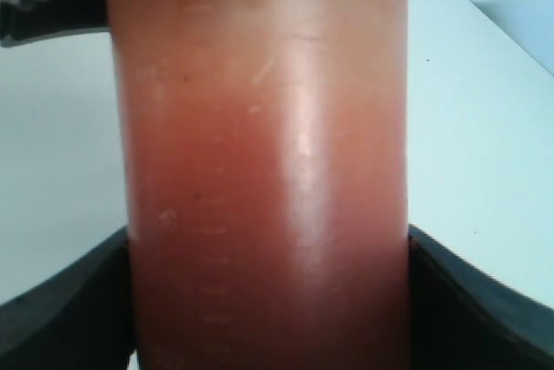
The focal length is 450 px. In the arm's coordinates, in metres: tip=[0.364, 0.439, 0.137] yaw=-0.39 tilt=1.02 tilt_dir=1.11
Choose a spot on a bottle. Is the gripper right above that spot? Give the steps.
Bottle: pixel (261, 62)
Going straight down, the gripper lands at: (268, 278)
Offset right in the picture ≈ -0.011 m
Offset up in the picture ≈ 0.008 m
Picture right, in the arm's axes = (cos(yaw), sin(yaw)) = (cos(-0.39), sin(-0.39)) = (0.925, -0.380)
Picture up, in the arm's axes = (-sin(yaw), cos(yaw)) = (0.380, 0.925)
Move = offset right · picture right + offset up · picture up = -0.011 · (0.925, -0.380) + 0.008 · (0.380, 0.925) = (-0.007, 0.012) m
New position = tip + move = (0.364, 0.439) + (-0.007, 0.012) = (0.357, 0.451) m
Distance to move = √((-0.007)² + 0.012²) = 0.014 m
Lined up (within 0.02 m)? 0.014 < 0.02, so yes
